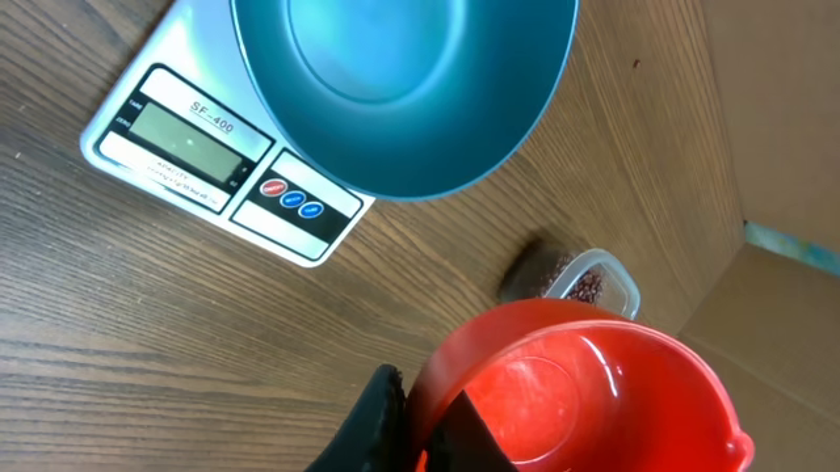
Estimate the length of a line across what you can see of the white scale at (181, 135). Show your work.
True span ≈ 15.0 cm
Edges: (132, 62), (356, 223)
Span in pixels = sqrt((356 - 132)^2 + (223 - 62)^2) = 276 px
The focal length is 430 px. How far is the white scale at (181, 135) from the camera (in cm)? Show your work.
Distance = focal length * true span / span in pixels = 430 * 15.0 / 276 = 23.4 cm
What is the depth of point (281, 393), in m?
0.346
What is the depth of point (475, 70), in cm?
25.2
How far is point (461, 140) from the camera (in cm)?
24.3
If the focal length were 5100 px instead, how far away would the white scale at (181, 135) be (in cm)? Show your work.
Distance = focal length * true span / span in pixels = 5100 * 15.0 / 276 = 277.2 cm
